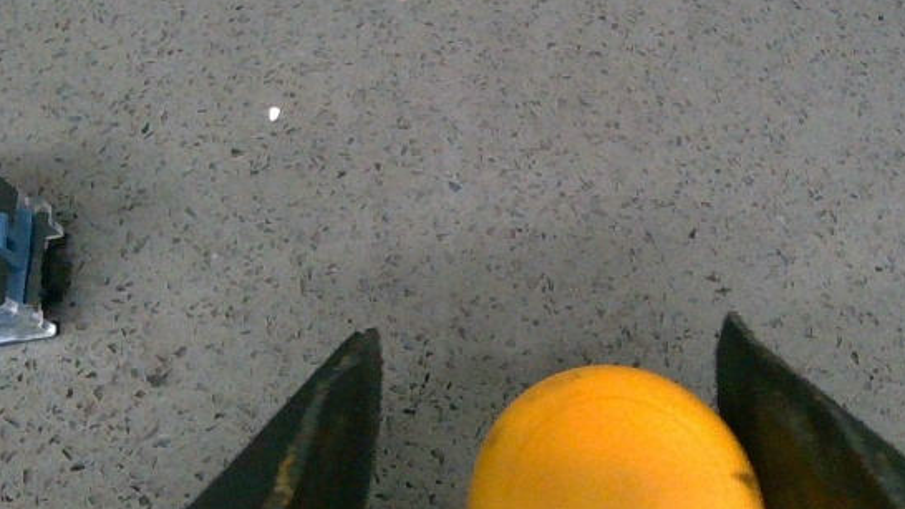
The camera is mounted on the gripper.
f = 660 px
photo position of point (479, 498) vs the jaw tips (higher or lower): Lower.
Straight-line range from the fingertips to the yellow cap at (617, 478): 2.9 centimetres.
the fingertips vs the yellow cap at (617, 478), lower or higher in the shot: Higher.
